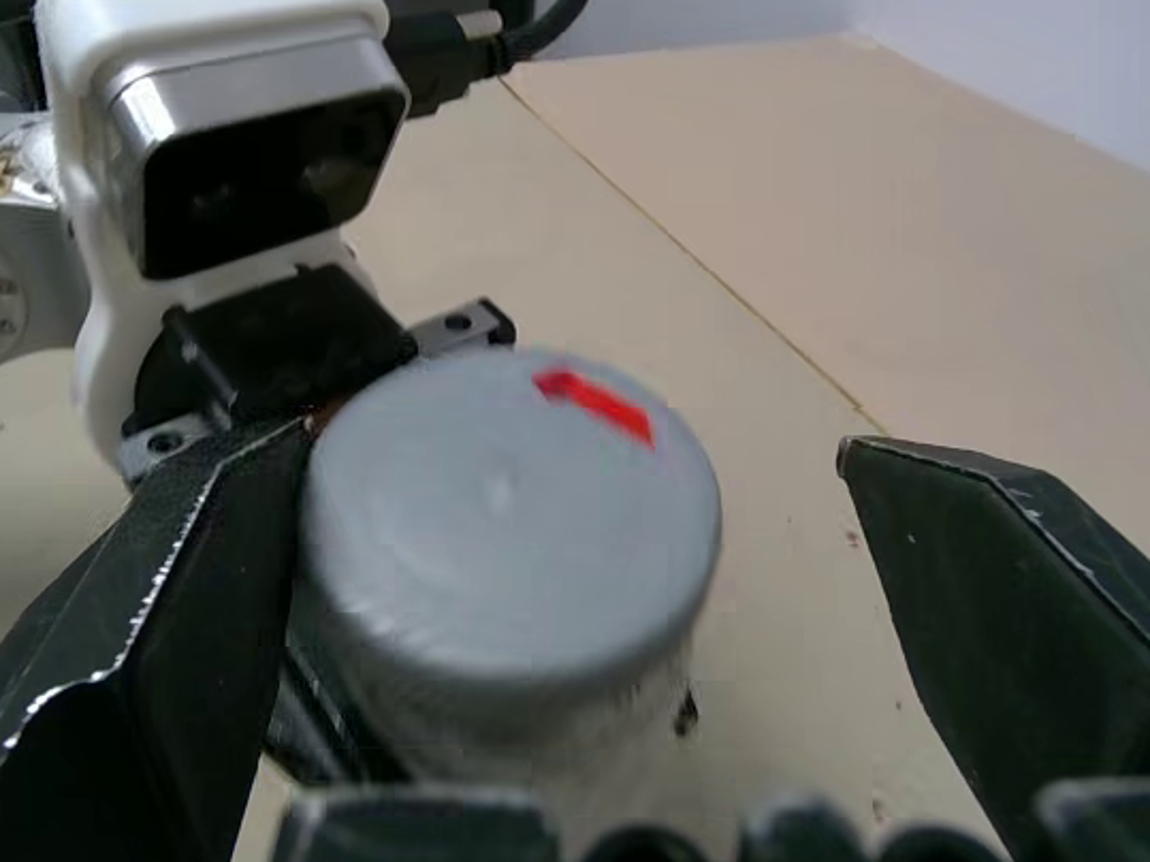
What is the depth value of the lid?
About 9.1 cm.
Hey, how wide's the lid?
About 4.6 cm.
